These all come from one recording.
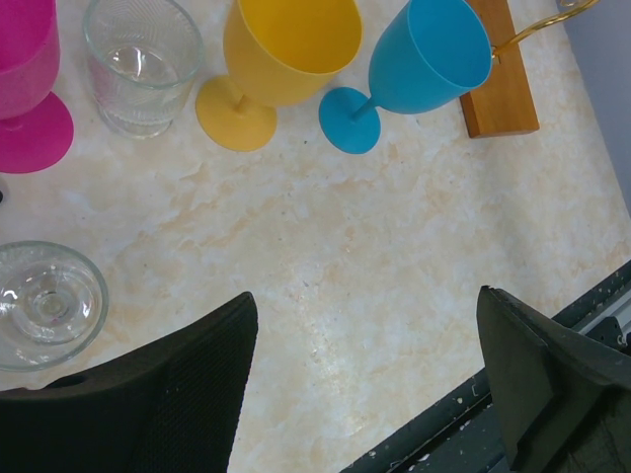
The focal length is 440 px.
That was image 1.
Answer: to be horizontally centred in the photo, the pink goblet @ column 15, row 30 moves right.
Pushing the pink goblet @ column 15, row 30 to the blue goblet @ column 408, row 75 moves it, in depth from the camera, farther
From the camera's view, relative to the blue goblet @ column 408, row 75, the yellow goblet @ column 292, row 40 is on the left.
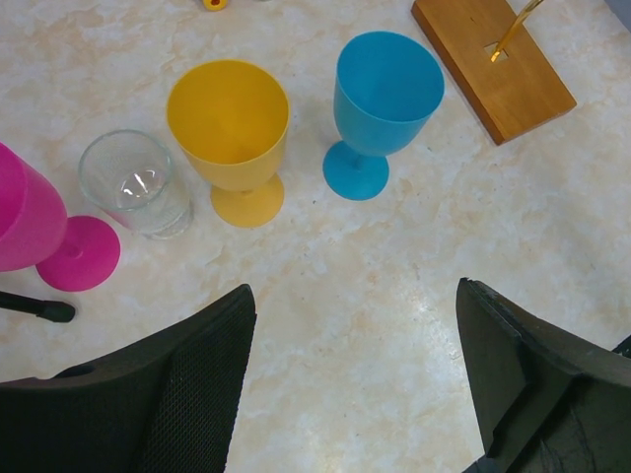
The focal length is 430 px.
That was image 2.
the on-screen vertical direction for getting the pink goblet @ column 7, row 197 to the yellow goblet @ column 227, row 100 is up
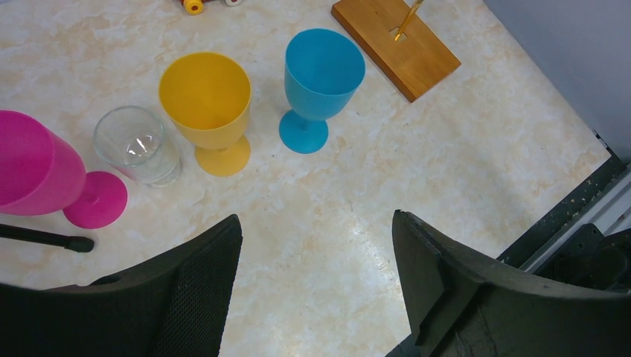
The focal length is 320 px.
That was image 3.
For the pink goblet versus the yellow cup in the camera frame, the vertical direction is down.
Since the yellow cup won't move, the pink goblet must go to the right in the image to meet it.
